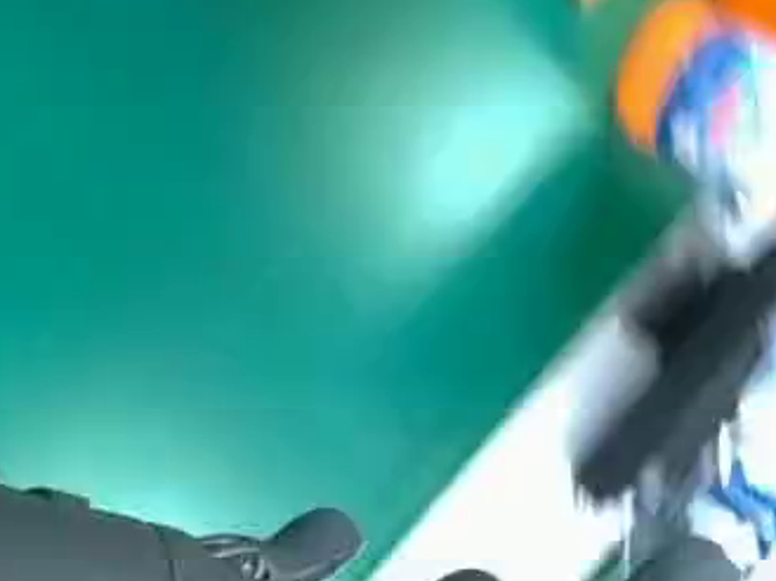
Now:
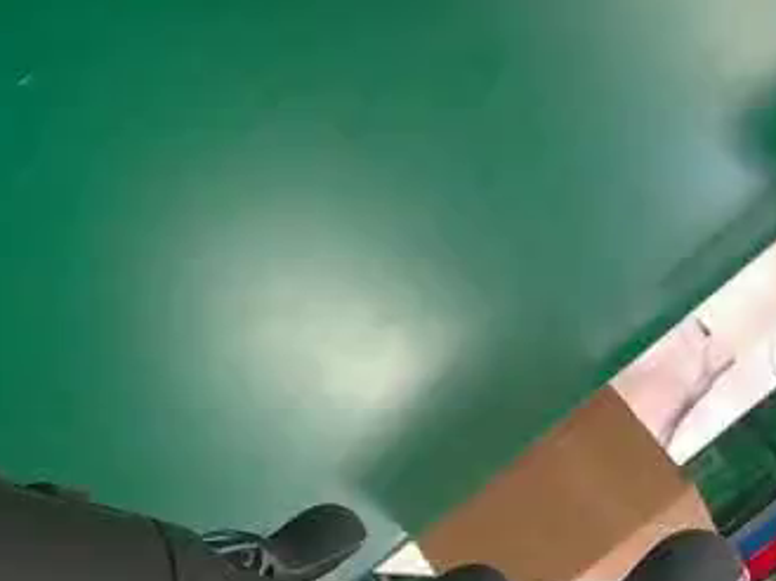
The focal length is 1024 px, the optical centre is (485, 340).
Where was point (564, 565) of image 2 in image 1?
out of view
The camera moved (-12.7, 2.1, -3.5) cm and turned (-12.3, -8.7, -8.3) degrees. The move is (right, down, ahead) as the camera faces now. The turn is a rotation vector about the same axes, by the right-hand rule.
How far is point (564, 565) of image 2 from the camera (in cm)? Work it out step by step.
Match in image 1: out of view, so can't triangulate
Estimated depth: about 82.3 cm
